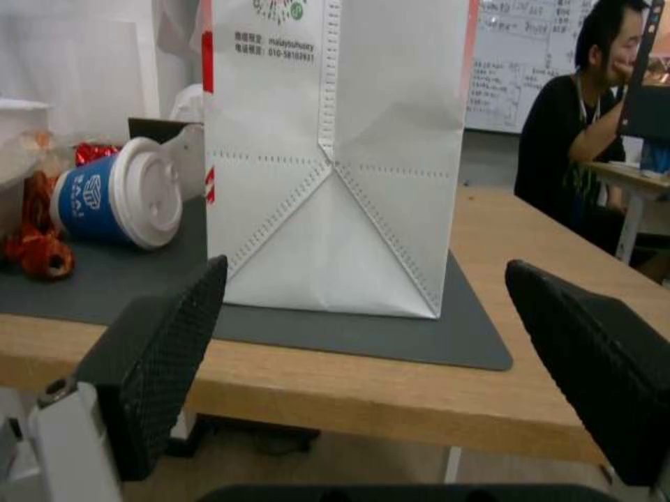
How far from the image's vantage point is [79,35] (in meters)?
0.77

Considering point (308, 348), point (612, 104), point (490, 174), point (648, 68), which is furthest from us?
point (490, 174)

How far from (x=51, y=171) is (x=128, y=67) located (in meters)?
0.34

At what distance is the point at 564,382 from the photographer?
0.308 ft

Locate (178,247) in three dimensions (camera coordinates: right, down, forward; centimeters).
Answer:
(-17.7, -0.3, 37.8)

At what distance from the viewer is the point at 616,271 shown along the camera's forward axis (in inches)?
15.66

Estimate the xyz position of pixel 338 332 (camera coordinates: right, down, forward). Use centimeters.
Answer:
(0.1, 4.7, 25.7)

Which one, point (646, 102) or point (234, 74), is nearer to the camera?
point (234, 74)

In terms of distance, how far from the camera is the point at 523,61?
2.34 m

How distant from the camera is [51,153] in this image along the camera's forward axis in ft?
1.72

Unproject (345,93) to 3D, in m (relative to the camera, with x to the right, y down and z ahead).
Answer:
(0.006, -0.087, 0.248)

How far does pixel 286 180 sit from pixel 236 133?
0.04m

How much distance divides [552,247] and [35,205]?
623 millimetres

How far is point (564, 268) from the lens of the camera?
39.3 centimetres

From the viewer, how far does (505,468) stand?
3.702 feet

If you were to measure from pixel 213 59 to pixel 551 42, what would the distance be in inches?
109.21

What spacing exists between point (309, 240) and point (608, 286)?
0.33m

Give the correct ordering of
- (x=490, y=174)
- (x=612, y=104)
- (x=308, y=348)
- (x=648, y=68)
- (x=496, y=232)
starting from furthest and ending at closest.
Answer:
(x=490, y=174) → (x=612, y=104) → (x=648, y=68) → (x=496, y=232) → (x=308, y=348)

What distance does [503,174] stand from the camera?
2843mm

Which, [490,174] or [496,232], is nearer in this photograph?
[496,232]

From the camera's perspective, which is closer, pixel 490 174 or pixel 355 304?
pixel 355 304

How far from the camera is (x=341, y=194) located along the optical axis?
0.26 m

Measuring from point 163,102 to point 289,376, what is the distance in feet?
2.66
